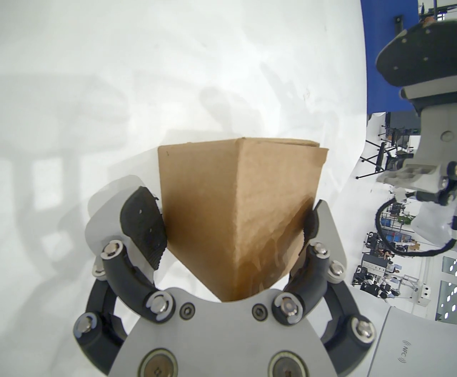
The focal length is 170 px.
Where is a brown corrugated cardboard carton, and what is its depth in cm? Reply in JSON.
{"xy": [237, 200], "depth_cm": 6.7}
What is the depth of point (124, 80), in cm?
10.0
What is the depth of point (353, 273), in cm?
504.1
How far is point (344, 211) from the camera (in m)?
3.347
